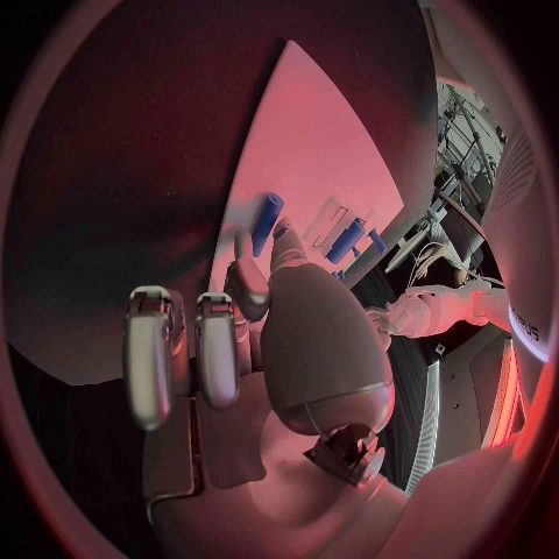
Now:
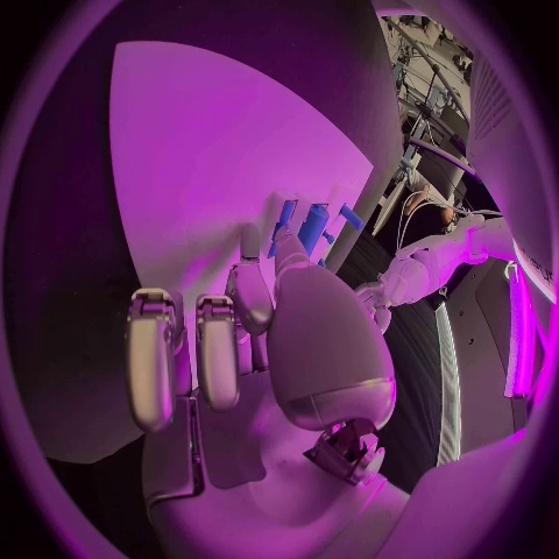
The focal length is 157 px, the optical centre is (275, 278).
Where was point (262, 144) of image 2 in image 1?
[338, 158]
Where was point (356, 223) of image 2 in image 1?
[381, 248]
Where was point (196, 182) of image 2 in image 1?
[293, 162]
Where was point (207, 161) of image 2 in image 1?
[306, 152]
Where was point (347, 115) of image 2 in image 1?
[395, 158]
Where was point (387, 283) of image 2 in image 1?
[393, 312]
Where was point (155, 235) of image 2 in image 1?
[252, 185]
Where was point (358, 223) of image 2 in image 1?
[382, 248]
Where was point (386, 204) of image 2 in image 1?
[404, 246]
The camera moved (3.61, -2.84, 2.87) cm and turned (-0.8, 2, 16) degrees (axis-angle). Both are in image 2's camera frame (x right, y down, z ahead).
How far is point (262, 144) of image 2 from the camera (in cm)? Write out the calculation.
Match in image 1: (338, 158)
Lens distortion: too large to triangulate
Depth by eye ≈ 9.3 cm
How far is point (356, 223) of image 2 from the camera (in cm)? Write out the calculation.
Match in image 1: (381, 248)
Lens distortion: too large to triangulate
Depth by eye ≈ 23.4 cm
